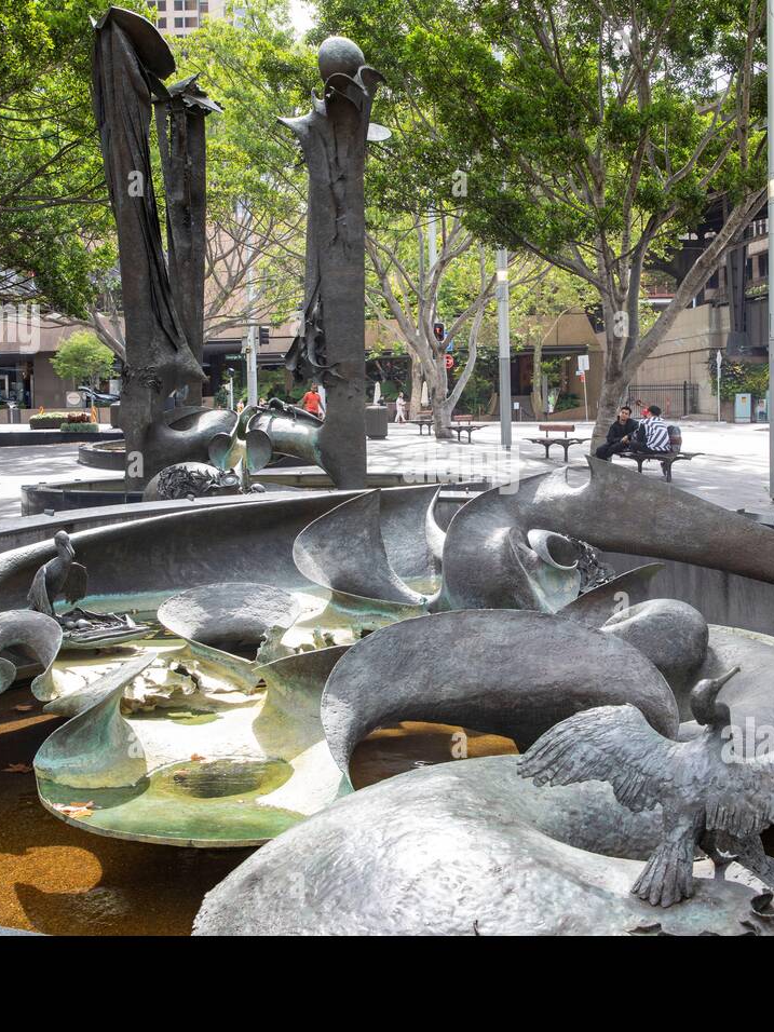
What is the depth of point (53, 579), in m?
5.24
